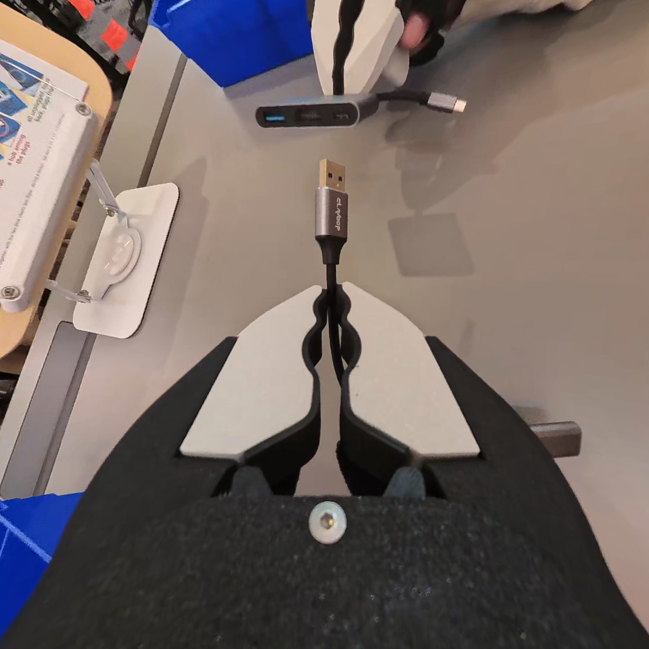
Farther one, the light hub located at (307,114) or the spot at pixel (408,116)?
the spot at pixel (408,116)
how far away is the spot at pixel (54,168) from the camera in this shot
0.287 metres
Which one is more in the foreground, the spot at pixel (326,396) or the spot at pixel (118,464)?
the spot at pixel (118,464)
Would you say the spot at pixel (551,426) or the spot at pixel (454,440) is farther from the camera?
the spot at pixel (551,426)
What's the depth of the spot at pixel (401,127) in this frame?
0.281 metres
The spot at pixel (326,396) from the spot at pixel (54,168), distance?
0.330 metres
